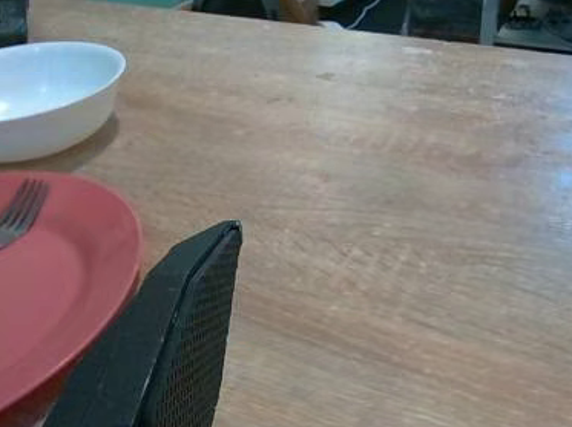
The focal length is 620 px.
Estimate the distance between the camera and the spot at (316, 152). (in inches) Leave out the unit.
17.5
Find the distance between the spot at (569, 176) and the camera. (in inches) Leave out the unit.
15.4
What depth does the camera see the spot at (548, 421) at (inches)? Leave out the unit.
9.5
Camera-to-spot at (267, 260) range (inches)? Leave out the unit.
13.6
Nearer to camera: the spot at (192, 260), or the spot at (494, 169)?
spot at (192, 260)
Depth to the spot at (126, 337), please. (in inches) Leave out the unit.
3.1
